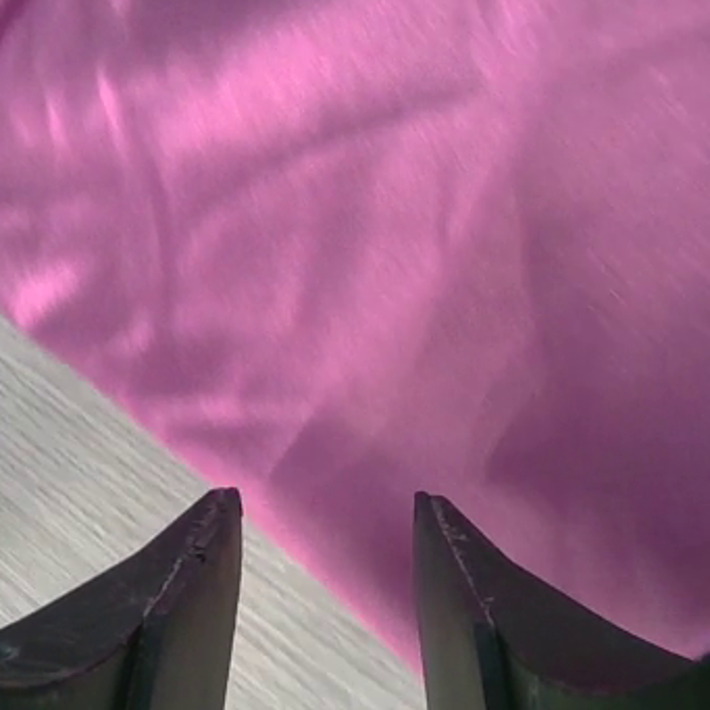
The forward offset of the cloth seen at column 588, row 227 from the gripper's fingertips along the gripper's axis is 2.8 centimeters.
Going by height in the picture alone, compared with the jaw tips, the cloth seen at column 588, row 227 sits higher.
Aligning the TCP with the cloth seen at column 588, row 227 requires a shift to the right.
